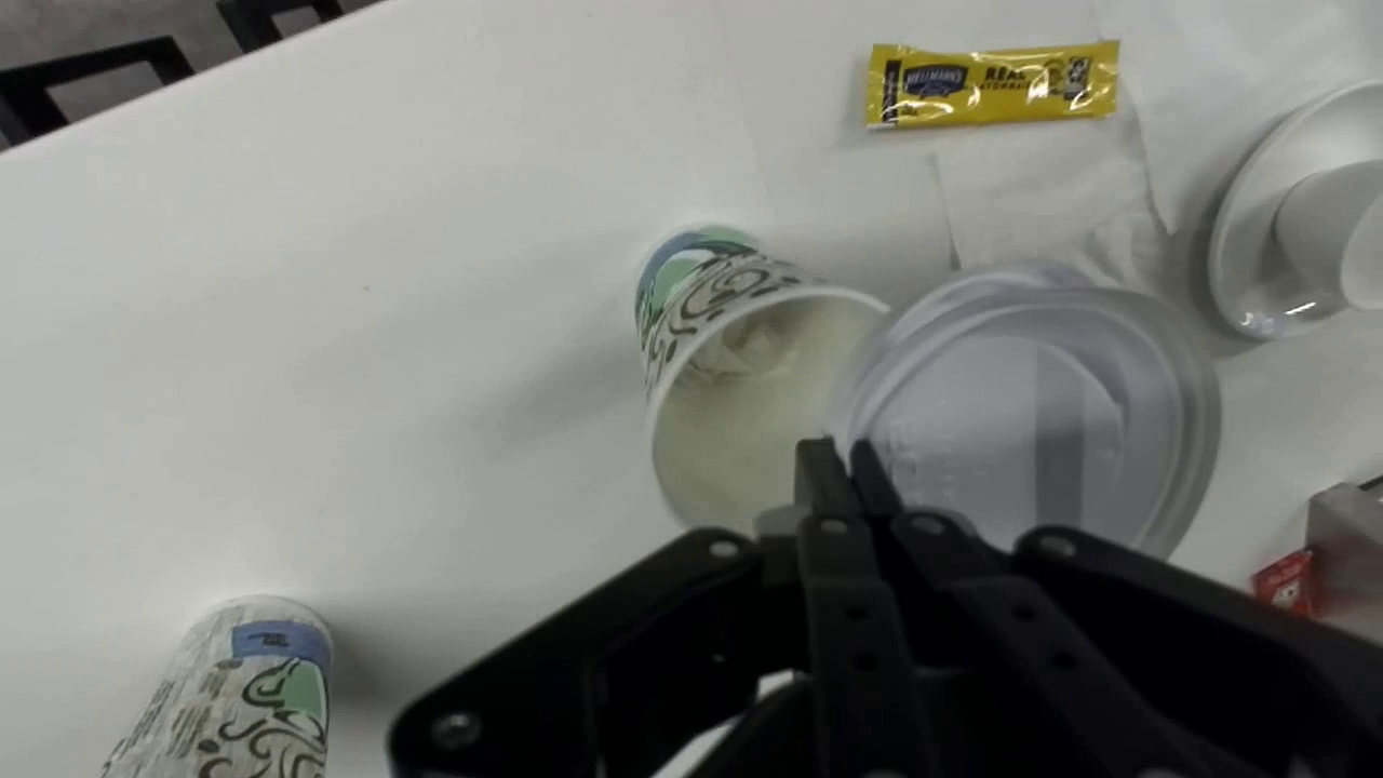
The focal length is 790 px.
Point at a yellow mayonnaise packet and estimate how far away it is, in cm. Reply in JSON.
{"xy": [1020, 84], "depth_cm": 30.9}
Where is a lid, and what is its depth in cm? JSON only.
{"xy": [1024, 392], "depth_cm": 17.6}
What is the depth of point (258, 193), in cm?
27.1
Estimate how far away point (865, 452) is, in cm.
16.0
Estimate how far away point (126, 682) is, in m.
0.354
